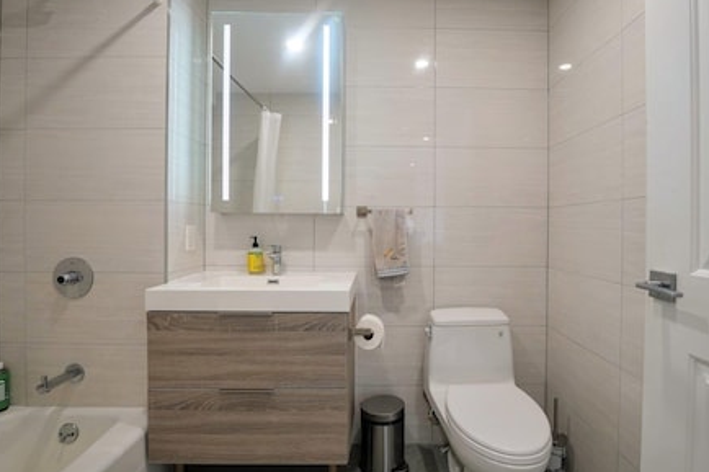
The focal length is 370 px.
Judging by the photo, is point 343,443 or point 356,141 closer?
point 343,443

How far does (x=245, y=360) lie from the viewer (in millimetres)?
1419

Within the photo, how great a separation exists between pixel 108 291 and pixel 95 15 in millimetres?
1133

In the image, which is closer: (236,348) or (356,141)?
(236,348)

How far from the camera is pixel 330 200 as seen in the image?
5.96 ft

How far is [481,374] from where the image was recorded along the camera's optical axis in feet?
5.27

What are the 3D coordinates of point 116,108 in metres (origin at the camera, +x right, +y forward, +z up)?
(-0.96, 1.58, 0.53)

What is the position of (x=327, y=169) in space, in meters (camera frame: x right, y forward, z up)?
(-0.12, 1.81, 0.33)

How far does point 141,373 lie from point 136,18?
1461mm

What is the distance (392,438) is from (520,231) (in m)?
1.13

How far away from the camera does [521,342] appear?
177cm

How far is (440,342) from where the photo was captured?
1.62 m

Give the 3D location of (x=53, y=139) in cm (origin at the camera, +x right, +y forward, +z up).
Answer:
(-121, 160, 40)

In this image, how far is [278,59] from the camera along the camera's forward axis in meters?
1.82

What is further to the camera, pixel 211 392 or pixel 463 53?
pixel 463 53

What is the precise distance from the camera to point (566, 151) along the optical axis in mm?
1567

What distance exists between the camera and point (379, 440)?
1.61m

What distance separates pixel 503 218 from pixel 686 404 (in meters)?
1.15

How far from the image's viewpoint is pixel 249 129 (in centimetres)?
185

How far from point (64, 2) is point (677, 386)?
7.93ft

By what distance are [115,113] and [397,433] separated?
1.81m
